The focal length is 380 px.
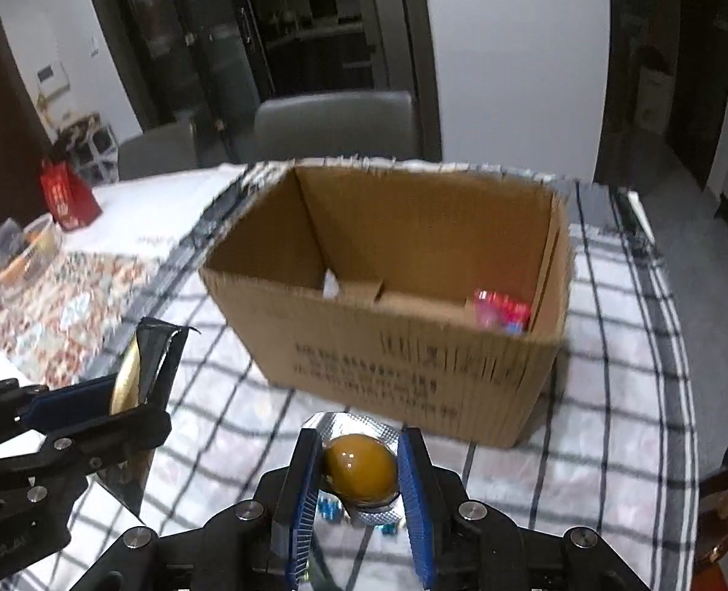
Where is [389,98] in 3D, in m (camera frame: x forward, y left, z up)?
(0.633, -0.047, 0.368)

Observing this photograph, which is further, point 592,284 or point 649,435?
point 592,284

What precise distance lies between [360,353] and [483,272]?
160 mm

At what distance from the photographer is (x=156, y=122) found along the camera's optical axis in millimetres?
1729

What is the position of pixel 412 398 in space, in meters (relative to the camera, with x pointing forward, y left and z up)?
(0.251, -0.033, -0.070)

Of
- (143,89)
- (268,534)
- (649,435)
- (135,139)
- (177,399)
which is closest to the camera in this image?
(268,534)

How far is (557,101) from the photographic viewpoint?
3.433 ft

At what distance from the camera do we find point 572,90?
3.263 ft

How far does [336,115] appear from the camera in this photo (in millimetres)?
679

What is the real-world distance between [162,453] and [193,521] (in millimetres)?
83

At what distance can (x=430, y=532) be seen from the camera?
0.069m

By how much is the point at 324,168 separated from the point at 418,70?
110.7 cm

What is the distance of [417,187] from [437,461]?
0.219 meters

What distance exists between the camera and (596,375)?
29.6cm

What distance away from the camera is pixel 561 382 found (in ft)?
0.982

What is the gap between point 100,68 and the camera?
4.596 ft

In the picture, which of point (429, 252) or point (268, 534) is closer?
point (268, 534)

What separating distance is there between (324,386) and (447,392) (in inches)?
4.36

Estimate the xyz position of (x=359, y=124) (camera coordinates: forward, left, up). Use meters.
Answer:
(0.668, 0.008, 0.326)

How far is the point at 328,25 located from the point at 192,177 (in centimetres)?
314.7

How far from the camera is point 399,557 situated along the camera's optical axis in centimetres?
22.3

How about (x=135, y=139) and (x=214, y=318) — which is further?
(x=135, y=139)

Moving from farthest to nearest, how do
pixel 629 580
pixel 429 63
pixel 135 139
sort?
pixel 429 63
pixel 135 139
pixel 629 580
